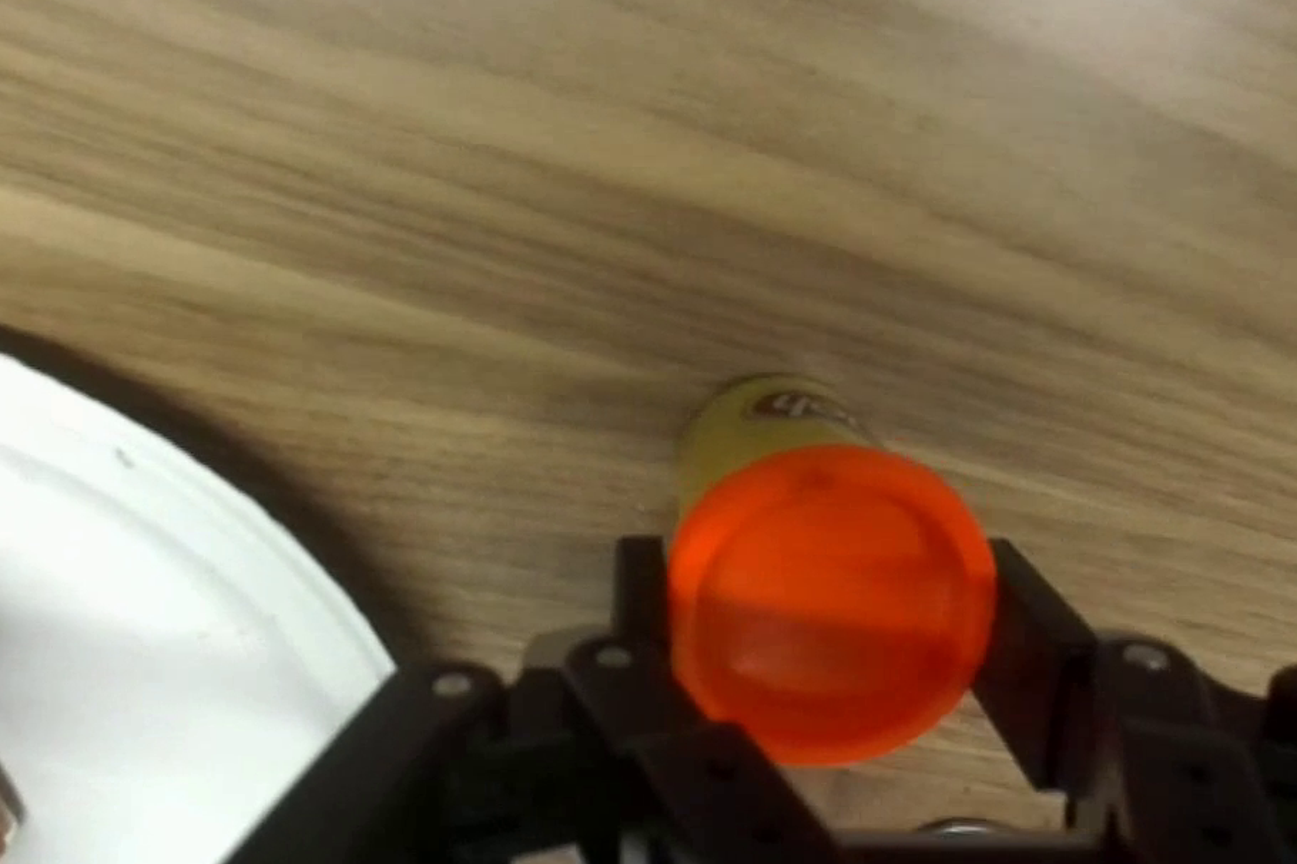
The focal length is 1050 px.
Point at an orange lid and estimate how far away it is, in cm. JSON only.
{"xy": [833, 563], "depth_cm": 15.2}
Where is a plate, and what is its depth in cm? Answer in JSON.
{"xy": [156, 653], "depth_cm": 21.8}
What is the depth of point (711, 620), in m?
0.153
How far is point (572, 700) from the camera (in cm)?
12.0
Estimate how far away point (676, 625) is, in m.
0.150
